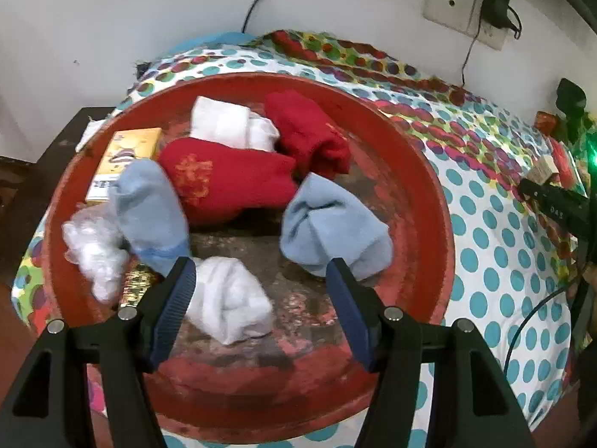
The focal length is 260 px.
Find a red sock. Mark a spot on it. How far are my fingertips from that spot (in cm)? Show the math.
Where the fingertips would meet: pixel (259, 259), depth ≈ 13.1 cm
Red sock: pixel (216, 180), depth ≈ 16.6 cm
Forward = object depth - fingertip depth = 16.6 - 13.1 = 3.5 cm
Right of the fingertips ≈ -2.8 cm
Down from the fingertips ≈ -4.2 cm
Total distance = sqrt(forward^2 + right^2 + down^2) = sqrt(3.5^2 + (-2.8)^2 + (-4.2)^2) = 6.1 cm
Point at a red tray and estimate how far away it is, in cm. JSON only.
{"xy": [291, 382], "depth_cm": 13.2}
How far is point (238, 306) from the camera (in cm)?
13.5
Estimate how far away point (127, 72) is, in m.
0.489
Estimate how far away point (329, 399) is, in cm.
11.0
